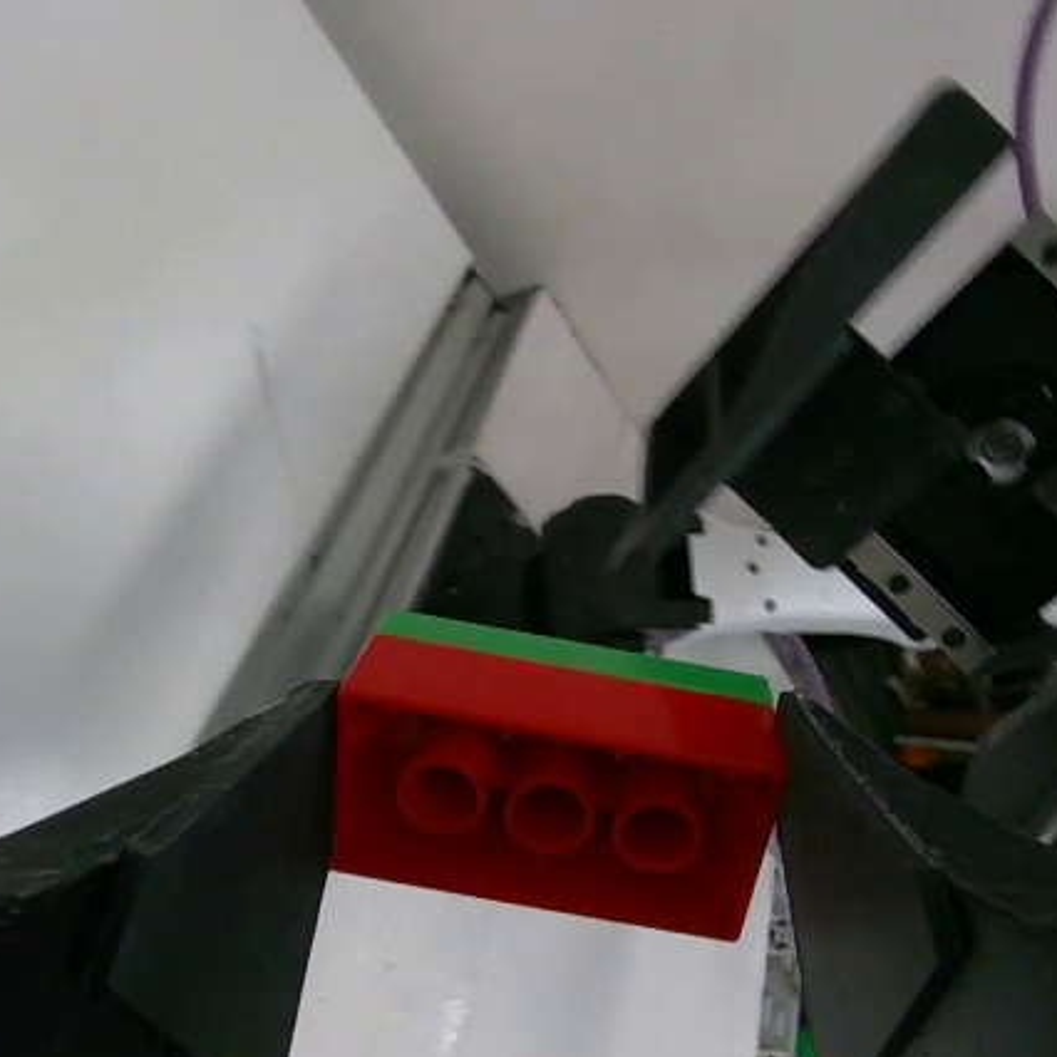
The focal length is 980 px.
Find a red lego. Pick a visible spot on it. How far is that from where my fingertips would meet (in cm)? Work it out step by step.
Where the fingertips would meet: at (555, 713), depth ≈ 14.9 cm
Red lego: at (504, 780), depth ≈ 13.7 cm
Forward = object depth − fingertip depth = 13.7 − 14.9 = -1.2 cm
Right of the fingertips ≈ -0.7 cm
Down from the fingertips ≈ 0.8 cm
Distance = √(forward² + right² + down²) = √((-1.2)² + (-0.7)² + 0.8²) = 1.6 cm
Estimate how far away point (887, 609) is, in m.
0.258
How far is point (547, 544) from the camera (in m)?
0.497
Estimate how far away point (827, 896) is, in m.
0.109
